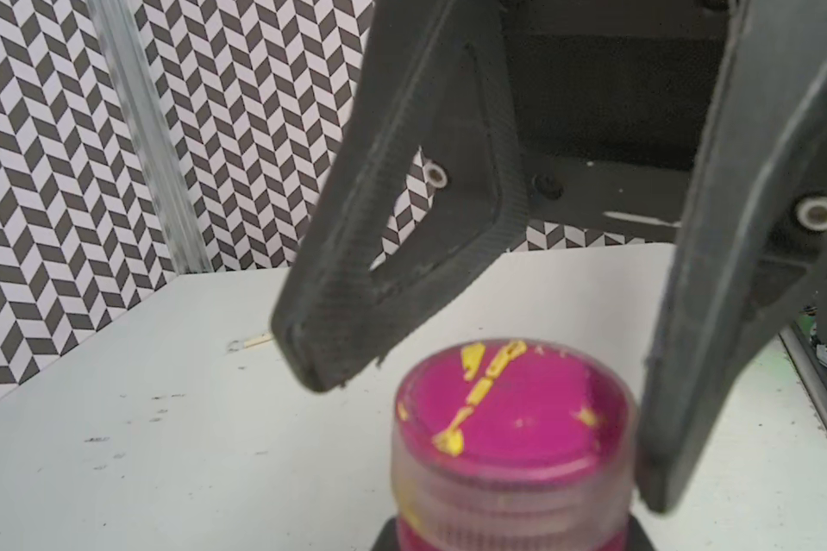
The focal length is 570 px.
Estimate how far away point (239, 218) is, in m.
0.77
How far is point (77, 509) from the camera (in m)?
0.38
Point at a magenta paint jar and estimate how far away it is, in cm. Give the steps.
Location: (513, 415)
Edge pixels: (399, 511), (628, 511)
Apparent size = 628 - 399 = 229 px
Physical size ≈ 2.8 cm
Distance from the camera = focal length · physical size / apparent size = 570 · 2.8 / 229 = 7.0 cm
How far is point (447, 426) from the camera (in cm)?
7.0
